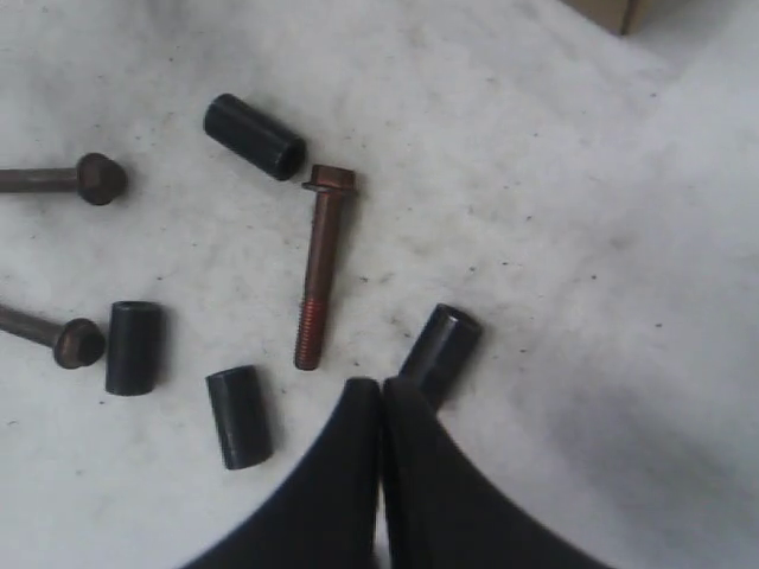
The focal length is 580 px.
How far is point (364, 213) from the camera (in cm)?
20.6
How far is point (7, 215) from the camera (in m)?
0.247
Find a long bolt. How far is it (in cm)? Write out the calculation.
Location: (333, 184)
Edges: (320, 360), (330, 167)
Span in the image = sqrt((330 - 320)**2 + (360 - 167)**2) = 193 px
Actual span ~ 6.9 cm
Distance from the camera = focal length * actual span / span in the image = 580 * 6.9 / 193 = 20.7 cm
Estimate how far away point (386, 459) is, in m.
0.101
